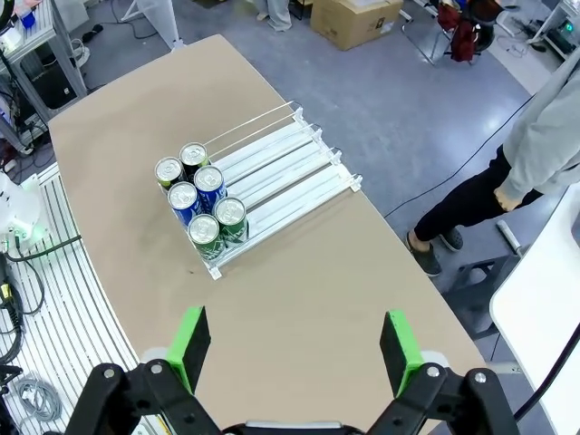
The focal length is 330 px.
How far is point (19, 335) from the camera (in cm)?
63.5
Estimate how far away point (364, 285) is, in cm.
65.1
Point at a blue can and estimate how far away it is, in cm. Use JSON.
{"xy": [182, 197], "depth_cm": 53.4}
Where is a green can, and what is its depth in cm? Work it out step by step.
Pixel: (204, 235)
Endpoints: (193, 243), (219, 230)
Size in pixels = √((219 − 193)² + (243 − 230)²) = 29 px
Physical size ≈ 4.8 cm
Depth = focal length × physical size / size in pixels = 330 × 4.8 / 29 = 54.6 cm
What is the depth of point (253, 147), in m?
0.736
